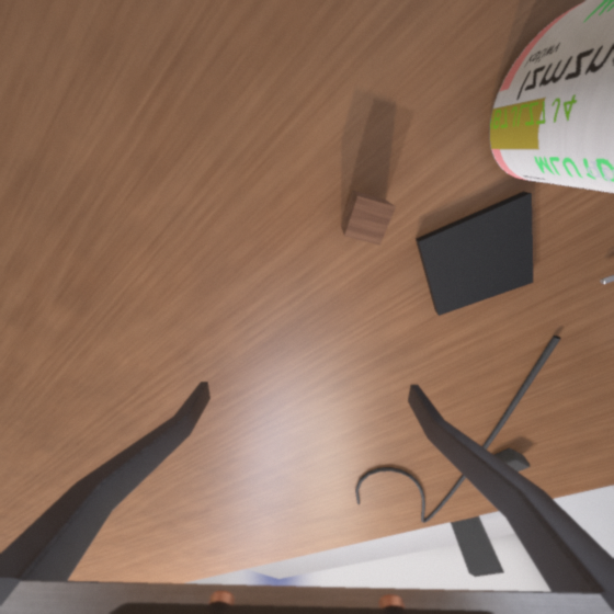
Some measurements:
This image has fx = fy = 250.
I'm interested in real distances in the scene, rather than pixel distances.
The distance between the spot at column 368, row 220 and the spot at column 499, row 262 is 0.108 m.
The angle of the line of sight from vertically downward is 33 degrees.
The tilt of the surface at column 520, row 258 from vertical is 90 degrees.
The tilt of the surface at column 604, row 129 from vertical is 0 degrees.
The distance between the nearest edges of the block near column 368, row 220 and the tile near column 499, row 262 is 0.031 m.
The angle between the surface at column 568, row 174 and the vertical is 1 degree.
